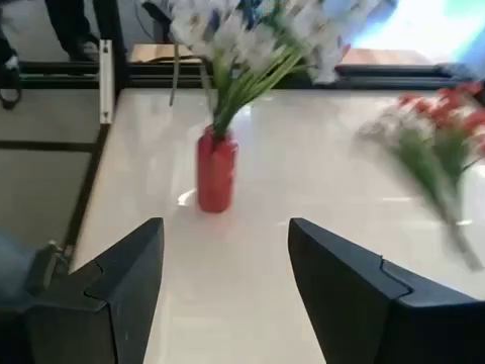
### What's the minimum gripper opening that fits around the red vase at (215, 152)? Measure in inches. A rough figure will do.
2 inches

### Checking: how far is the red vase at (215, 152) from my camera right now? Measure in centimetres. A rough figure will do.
40 centimetres

